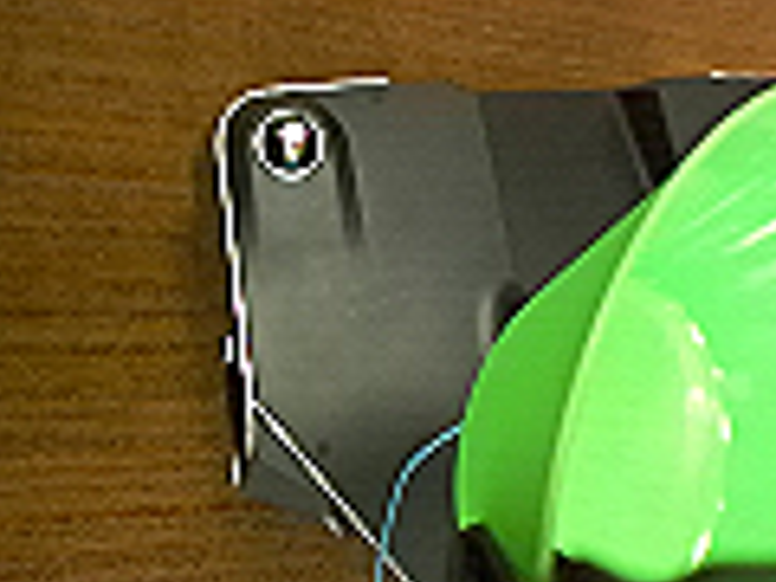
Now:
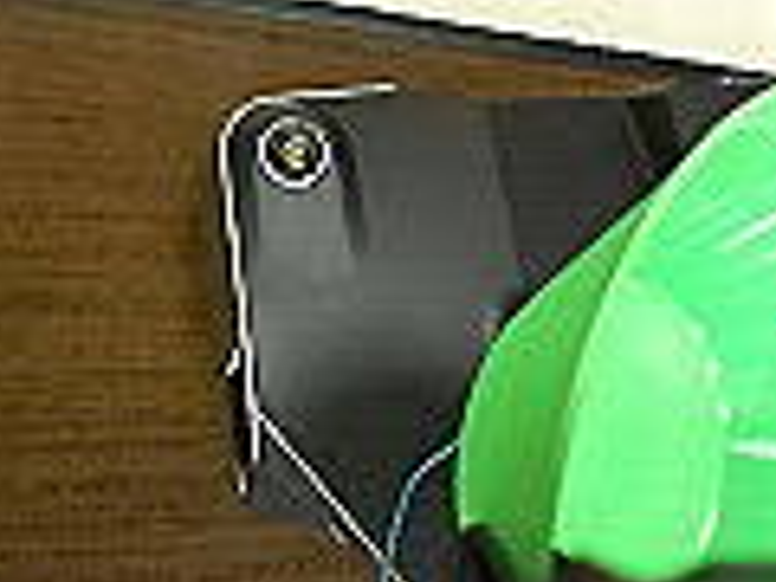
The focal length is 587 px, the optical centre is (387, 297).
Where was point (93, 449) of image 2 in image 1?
[99, 569]
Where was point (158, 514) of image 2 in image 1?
out of view
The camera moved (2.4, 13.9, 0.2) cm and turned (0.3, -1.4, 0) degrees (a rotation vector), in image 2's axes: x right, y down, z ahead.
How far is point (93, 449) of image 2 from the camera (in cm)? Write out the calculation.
Same point in image 1: (99, 569)
Lens distortion: small
Corrected for the turn = (99, 569) rotated by (-0.3, 1.4, 0) degrees = (116, 570)
Shift in y = 570 - 449 = 121 px
Pixels from centre = 570 - 297 = 273 px
Depth = (focal length * move down - pixels from centre * move ahead) / shift = (587 * 13.9 - 273 * 0.2) / 121 = (8159.3 - 54.6) / 121 = 8104.7 / 121 = 67.0 cm
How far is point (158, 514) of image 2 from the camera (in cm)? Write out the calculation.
Same point in image 1: out of view, so can't triangulate
Estimated depth ~ 67.4 cm
